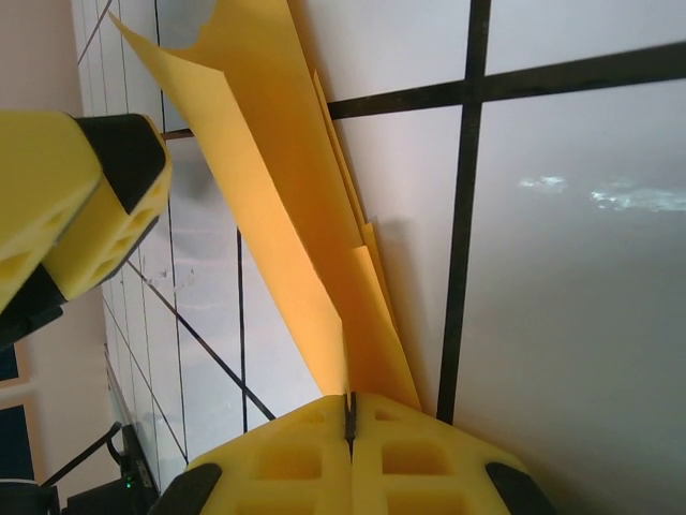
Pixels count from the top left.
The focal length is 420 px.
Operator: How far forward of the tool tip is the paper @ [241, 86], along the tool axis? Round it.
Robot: ~5 centimetres.
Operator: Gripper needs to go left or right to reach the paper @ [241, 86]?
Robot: Left.
